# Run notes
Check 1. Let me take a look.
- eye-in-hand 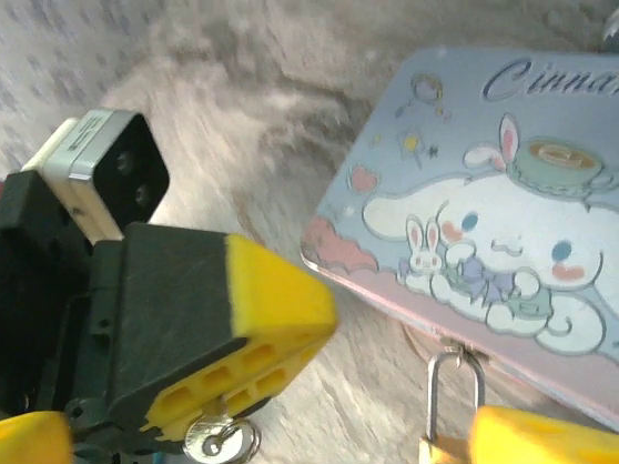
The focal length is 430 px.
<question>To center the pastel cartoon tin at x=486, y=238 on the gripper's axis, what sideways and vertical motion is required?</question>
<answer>88 mm to the right, 8 mm up</answer>
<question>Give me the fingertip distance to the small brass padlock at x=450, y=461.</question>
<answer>146 mm</answer>
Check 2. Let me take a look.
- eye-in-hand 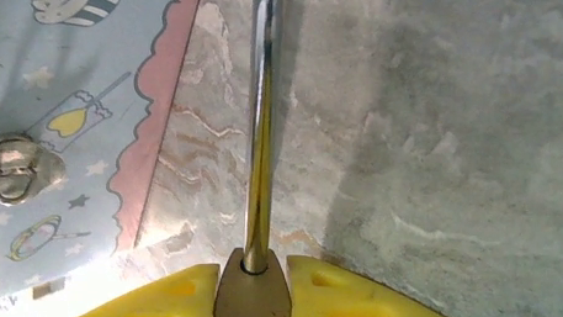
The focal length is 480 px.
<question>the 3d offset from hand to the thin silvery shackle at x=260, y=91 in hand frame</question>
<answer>1 mm to the right, 38 mm up, 9 mm forward</answer>
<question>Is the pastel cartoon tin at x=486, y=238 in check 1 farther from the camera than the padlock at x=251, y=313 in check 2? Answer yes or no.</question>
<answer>Yes</answer>
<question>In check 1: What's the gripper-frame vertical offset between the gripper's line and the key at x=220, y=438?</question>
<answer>23 mm down</answer>
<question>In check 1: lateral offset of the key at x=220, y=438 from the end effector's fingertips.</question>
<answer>14 mm to the left</answer>
